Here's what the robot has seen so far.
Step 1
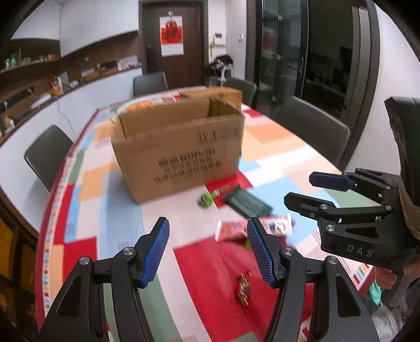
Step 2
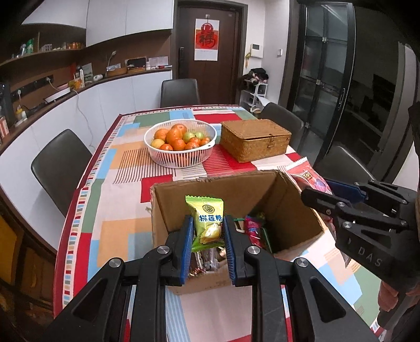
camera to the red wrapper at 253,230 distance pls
12.1 inches
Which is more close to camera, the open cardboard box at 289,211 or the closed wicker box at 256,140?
the open cardboard box
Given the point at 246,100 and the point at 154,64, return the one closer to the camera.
the point at 154,64
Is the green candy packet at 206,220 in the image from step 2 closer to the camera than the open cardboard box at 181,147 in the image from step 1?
yes
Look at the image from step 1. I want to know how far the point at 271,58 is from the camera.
52.6 inches
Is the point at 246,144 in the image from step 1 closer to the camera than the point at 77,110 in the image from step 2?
yes
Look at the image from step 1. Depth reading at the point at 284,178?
14.3 inches
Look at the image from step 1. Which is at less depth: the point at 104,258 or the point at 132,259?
the point at 132,259
